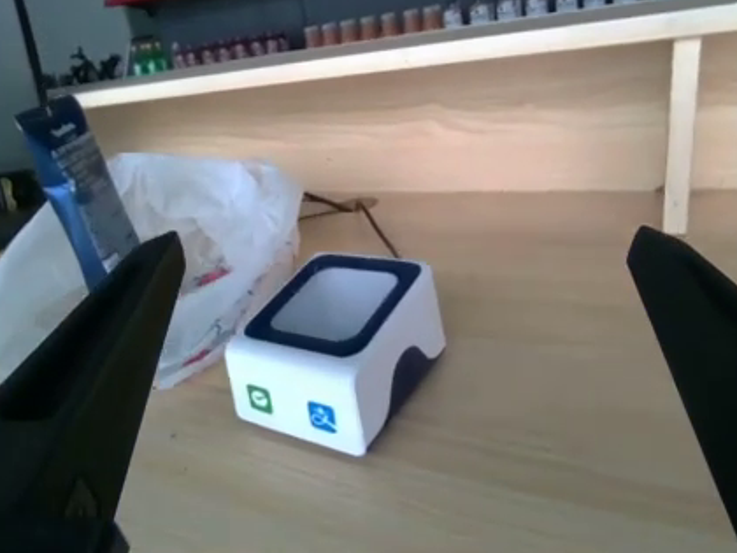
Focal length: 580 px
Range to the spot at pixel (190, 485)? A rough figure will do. About 30 cm from the camera.
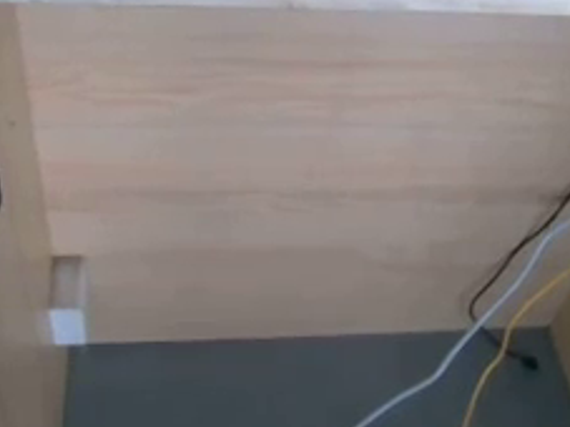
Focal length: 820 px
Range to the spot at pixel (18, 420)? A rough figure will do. About 77 cm from the camera.
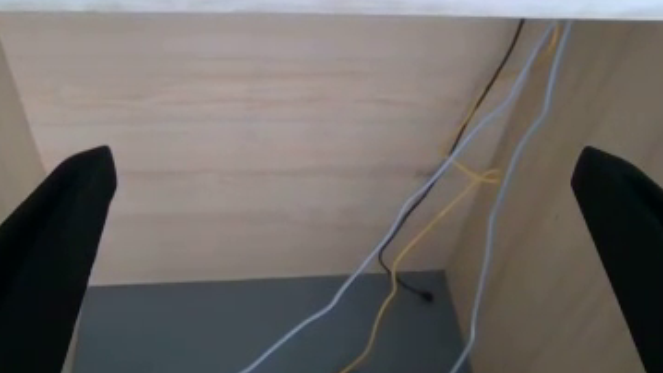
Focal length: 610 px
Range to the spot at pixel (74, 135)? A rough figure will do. About 88 cm from the camera.
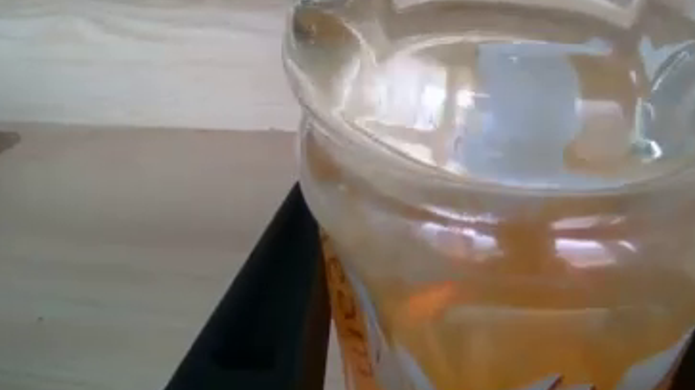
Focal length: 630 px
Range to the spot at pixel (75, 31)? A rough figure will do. About 42 cm from the camera.
